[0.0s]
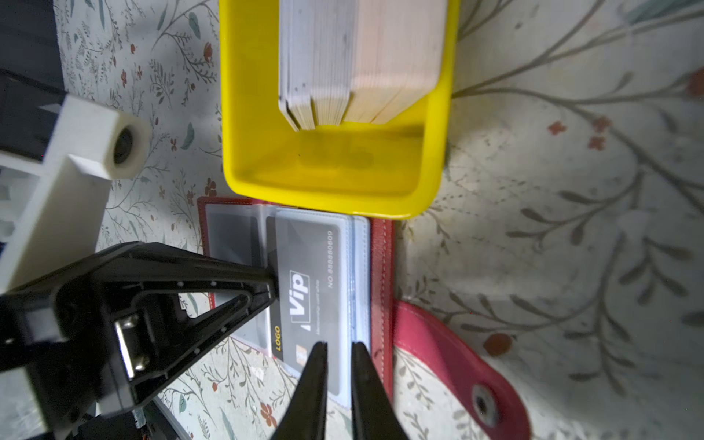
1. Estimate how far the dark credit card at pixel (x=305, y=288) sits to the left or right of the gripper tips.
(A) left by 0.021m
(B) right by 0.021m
A
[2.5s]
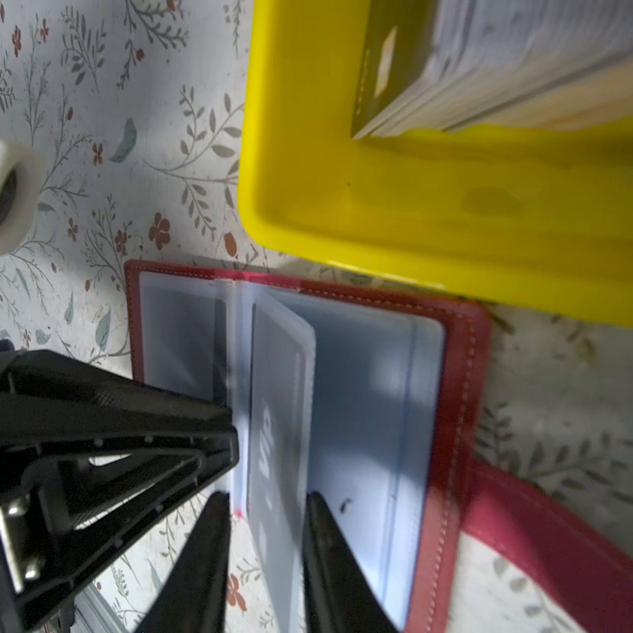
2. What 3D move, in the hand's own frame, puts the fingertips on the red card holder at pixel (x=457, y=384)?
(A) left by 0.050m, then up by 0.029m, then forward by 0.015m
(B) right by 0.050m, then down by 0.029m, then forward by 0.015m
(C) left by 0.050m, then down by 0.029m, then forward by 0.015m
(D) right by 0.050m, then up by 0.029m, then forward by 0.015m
D
